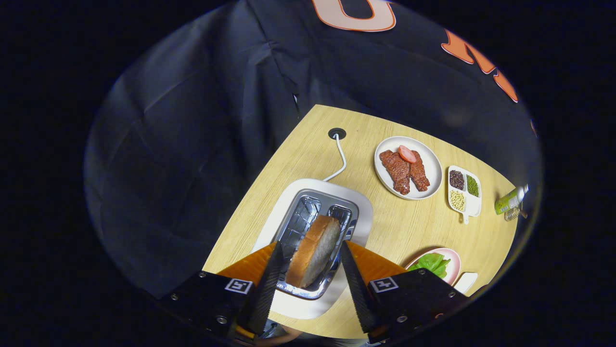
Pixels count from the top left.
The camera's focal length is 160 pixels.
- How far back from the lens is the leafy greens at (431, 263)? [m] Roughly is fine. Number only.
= 0.22
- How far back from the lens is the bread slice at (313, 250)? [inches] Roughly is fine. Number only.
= 5
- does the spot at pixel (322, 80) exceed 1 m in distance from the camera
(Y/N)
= N
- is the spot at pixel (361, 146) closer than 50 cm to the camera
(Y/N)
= Y
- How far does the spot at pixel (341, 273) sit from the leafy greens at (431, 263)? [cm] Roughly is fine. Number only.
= 26
